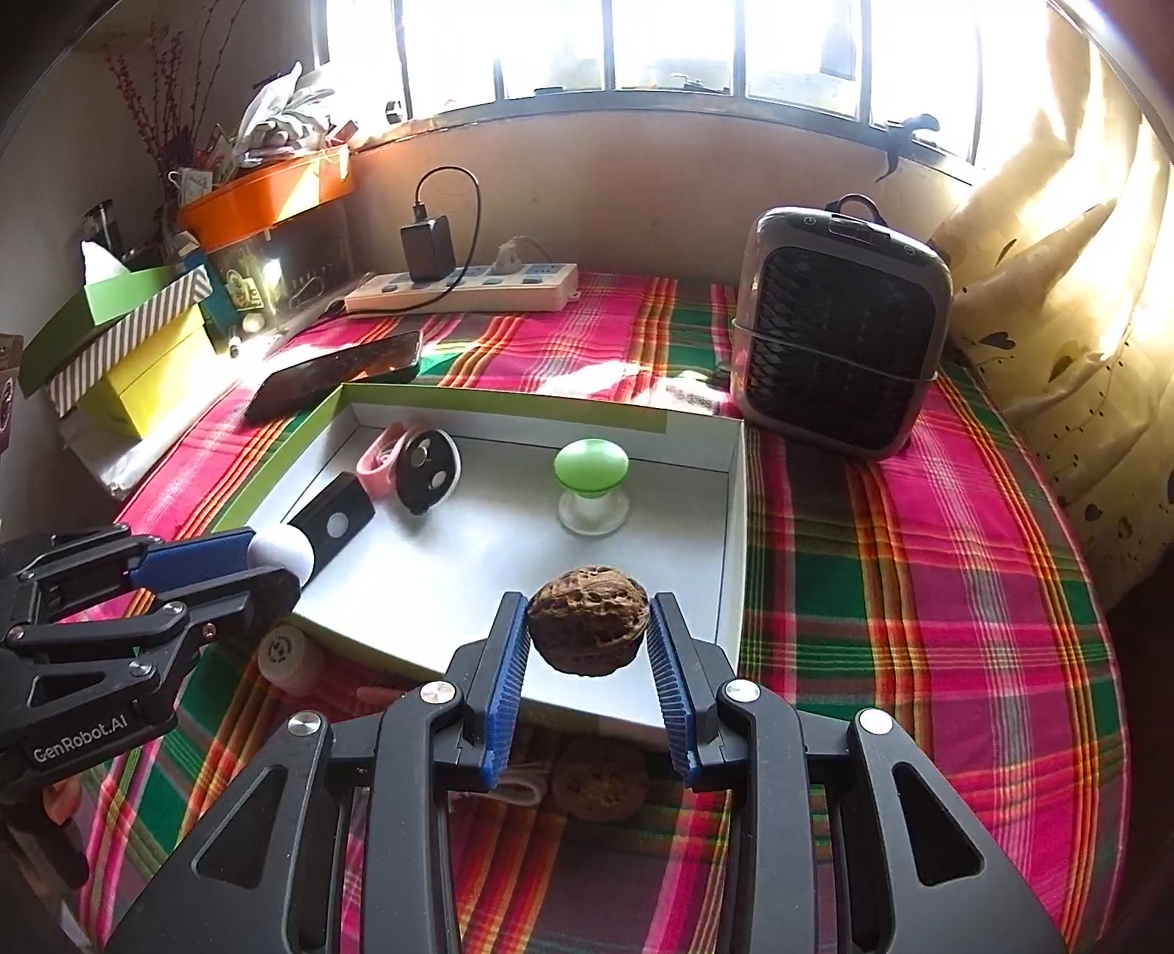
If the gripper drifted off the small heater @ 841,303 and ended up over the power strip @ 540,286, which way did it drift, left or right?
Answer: left
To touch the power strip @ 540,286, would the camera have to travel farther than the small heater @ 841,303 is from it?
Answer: yes
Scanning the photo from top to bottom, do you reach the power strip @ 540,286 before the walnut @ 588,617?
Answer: yes
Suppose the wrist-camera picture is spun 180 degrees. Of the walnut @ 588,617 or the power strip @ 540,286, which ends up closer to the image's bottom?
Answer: the power strip
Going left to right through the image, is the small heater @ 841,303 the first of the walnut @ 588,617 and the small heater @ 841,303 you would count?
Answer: no
